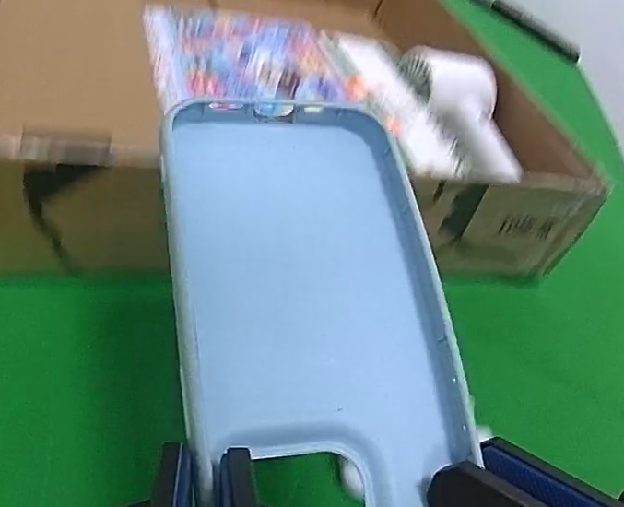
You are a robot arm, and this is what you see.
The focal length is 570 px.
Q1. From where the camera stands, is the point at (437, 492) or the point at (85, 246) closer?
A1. point at (437, 492)

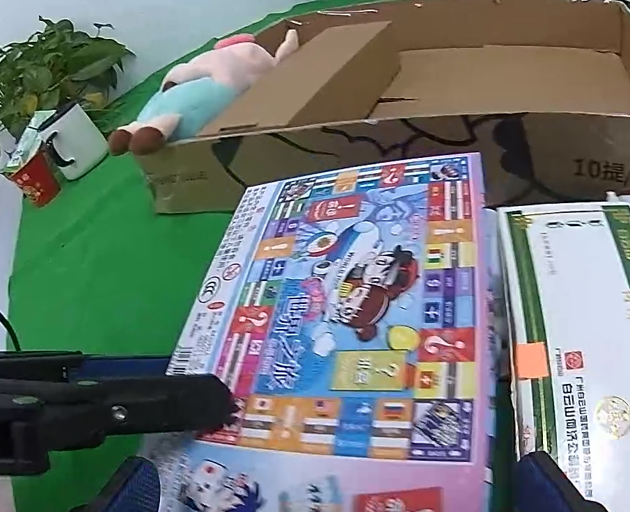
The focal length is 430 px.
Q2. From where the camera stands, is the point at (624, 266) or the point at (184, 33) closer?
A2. point at (624, 266)

